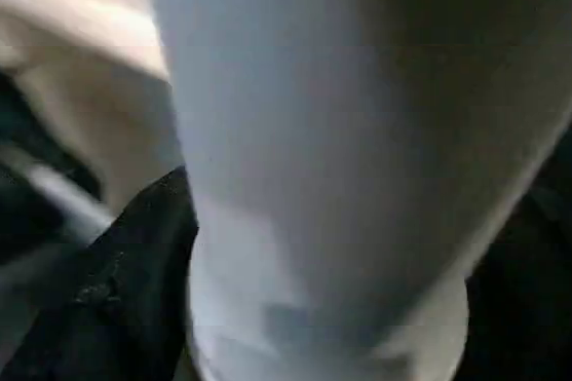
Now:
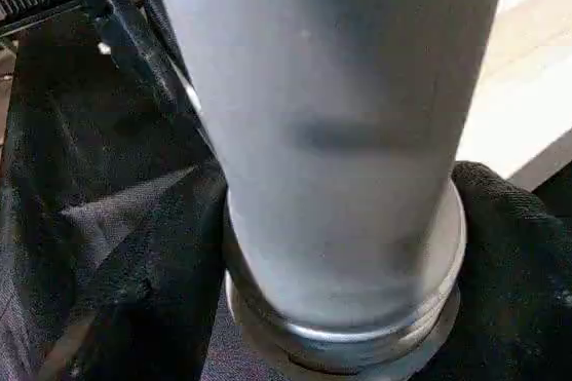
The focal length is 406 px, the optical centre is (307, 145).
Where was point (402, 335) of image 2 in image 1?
out of view
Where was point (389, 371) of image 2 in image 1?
out of view
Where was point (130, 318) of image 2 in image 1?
on the gripper
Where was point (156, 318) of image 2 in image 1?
on the gripper
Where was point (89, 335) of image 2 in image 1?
on the gripper
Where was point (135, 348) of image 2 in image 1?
on the gripper
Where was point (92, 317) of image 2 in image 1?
on the gripper
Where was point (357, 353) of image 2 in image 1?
out of view
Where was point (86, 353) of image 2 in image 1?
on the gripper
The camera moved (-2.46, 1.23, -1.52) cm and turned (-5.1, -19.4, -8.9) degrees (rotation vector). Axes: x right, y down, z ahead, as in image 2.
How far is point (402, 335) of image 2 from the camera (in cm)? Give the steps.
Match in image 1: out of view, so can't triangulate
Depth ≈ 8.3 cm
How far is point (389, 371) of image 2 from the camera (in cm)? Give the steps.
Match in image 1: out of view, so can't triangulate
Depth ≈ 8.4 cm
